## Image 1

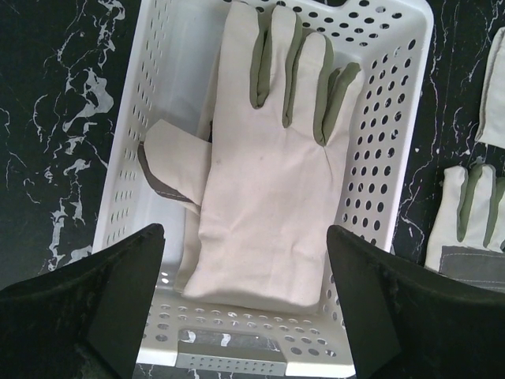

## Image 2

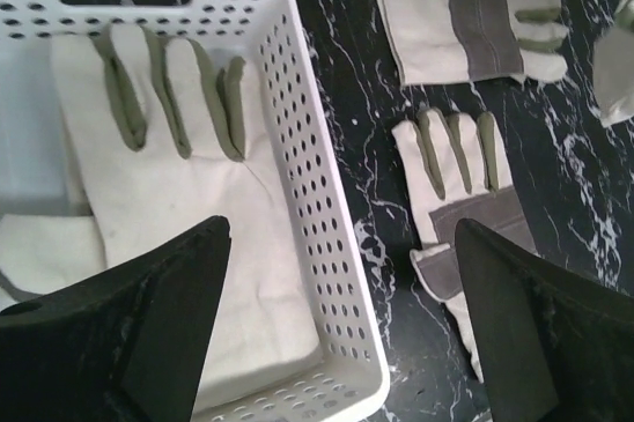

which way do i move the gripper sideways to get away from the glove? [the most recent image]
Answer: Right.
